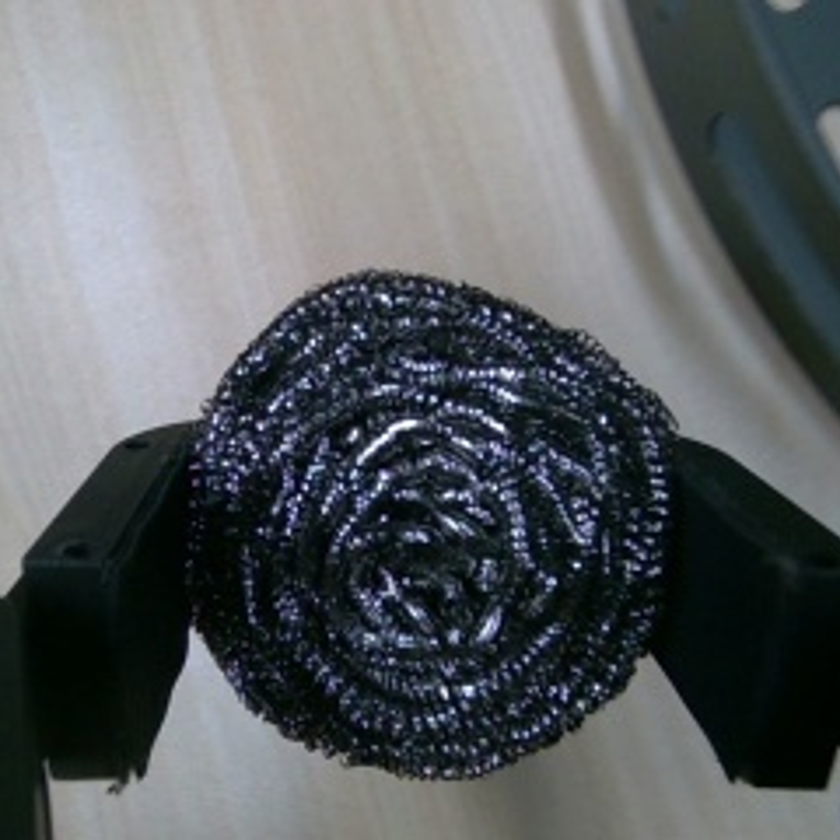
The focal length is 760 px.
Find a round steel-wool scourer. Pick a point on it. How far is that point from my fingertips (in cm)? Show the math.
Where the fingertips would meet: pixel (394, 463), depth ~ 11.2 cm
Round steel-wool scourer: pixel (432, 449), depth ~ 6.6 cm
Forward = object depth - fingertip depth = 6.6 - 11.2 = -4.6 cm
Right of the fingertips ~ 0.0 cm
Down from the fingertips ~ -0.4 cm
Total distance = sqrt(forward**2 + right**2 + down**2) = sqrt((-4.6)**2 + 0.0**2 + (-0.4)**2) = 4.6 cm
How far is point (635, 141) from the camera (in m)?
0.155
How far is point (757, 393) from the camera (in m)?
0.151
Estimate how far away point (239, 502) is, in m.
0.072
